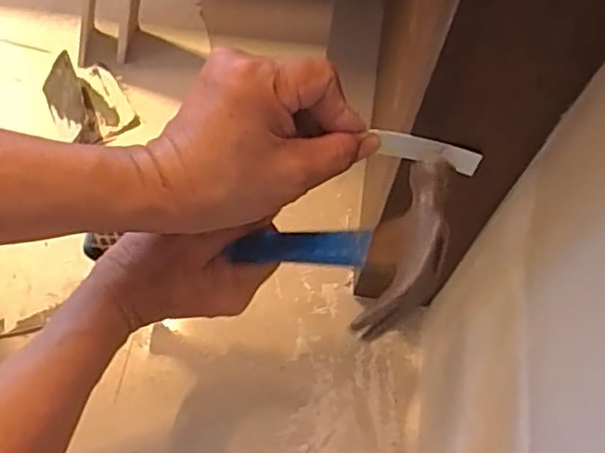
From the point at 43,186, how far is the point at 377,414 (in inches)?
14.93

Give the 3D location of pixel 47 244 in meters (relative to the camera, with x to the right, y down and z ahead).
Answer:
(-0.253, 0.018, 0.629)

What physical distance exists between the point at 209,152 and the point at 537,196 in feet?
0.603

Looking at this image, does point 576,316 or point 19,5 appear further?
point 19,5

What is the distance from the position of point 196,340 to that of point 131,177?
0.306 metres

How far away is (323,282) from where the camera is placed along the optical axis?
2.028ft

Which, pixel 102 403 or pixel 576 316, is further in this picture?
pixel 102 403

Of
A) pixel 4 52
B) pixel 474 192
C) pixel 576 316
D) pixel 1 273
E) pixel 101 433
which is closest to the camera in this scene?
pixel 576 316

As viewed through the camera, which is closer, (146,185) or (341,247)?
(146,185)

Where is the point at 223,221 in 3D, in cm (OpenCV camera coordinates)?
(-4.2, -0.3, 33.5)

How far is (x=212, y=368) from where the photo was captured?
0.582m

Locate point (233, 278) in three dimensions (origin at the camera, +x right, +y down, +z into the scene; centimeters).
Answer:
(-4.2, 3.2, 38.7)

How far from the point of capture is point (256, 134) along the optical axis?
313mm

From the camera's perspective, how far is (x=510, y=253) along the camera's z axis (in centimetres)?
38.0

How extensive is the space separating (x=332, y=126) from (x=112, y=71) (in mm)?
451

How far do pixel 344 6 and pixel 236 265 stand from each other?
58.2 cm

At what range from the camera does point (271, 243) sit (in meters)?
0.390

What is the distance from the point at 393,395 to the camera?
22.49 inches

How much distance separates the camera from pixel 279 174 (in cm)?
32.7

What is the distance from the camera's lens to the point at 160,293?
0.380 m

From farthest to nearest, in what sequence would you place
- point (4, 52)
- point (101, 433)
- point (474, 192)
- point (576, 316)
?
point (4, 52), point (101, 433), point (474, 192), point (576, 316)

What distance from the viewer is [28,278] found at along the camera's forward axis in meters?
0.610

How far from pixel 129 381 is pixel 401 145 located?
34.6 cm
